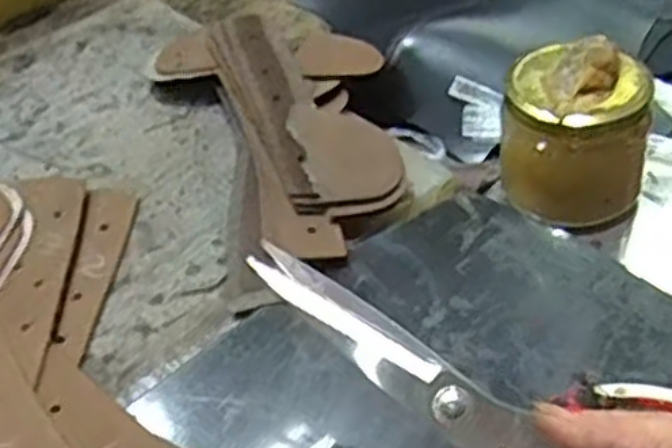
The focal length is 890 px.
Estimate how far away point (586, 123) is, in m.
0.477
